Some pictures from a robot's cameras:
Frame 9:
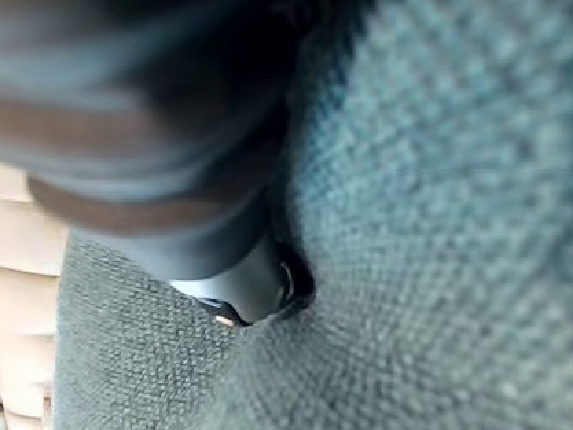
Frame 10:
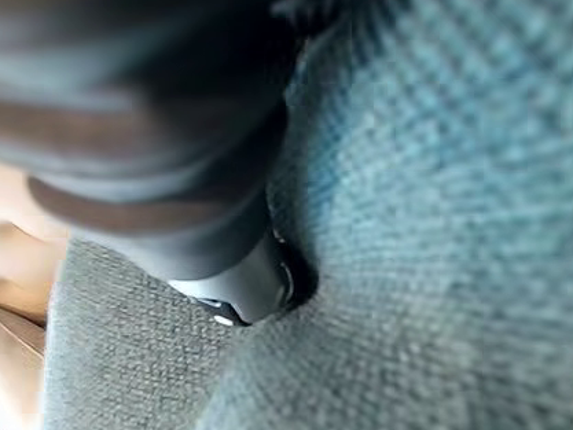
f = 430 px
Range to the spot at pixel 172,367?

11 cm

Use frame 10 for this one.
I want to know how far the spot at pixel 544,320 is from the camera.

5 cm

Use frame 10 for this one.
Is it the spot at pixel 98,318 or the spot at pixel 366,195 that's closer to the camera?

The spot at pixel 366,195

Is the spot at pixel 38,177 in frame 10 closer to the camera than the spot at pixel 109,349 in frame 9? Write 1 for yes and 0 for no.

1

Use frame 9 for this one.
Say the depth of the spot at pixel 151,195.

6 cm

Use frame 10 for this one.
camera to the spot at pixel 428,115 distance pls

7 cm

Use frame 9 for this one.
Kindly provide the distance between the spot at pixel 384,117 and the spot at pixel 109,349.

10 cm

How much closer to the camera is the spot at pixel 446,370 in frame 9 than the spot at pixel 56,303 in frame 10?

9 cm

